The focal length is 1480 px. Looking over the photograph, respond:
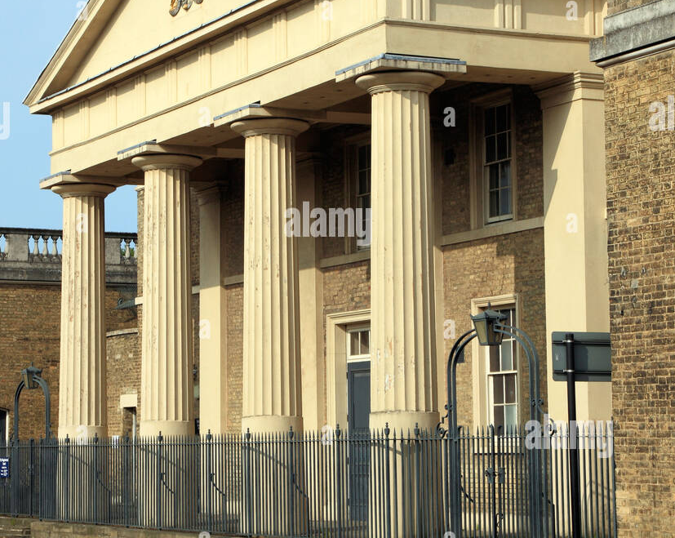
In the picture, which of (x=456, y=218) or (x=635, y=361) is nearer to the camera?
(x=635, y=361)

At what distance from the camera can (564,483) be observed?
17.2m

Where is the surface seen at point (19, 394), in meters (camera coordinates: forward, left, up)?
(33.97, 7.29, -2.88)

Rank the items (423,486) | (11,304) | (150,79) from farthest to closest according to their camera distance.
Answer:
(11,304) → (150,79) → (423,486)

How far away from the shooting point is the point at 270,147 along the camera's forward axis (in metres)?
23.4

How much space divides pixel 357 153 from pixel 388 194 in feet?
21.4

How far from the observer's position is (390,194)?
2044cm

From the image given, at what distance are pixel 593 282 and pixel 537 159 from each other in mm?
2522

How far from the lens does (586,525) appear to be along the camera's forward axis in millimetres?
16906

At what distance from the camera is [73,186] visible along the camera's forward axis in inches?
1185

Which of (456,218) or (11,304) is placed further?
(11,304)

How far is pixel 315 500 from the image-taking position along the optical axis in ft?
68.0

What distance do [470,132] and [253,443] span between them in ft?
20.5

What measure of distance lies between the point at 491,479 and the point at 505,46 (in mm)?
6760

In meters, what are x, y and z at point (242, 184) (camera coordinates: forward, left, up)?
(30.57, 1.97, 1.75)

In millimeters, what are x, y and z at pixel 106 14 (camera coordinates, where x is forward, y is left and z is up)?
(28654, 4467, 4925)

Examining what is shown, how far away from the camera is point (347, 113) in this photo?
80.1 feet

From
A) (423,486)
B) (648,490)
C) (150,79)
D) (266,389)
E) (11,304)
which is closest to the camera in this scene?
(648,490)

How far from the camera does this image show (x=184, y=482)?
24.1 m

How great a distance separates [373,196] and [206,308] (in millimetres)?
11169

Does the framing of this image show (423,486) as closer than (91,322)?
Yes

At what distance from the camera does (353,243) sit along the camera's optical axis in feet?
89.4

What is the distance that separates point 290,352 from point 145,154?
5.67 m
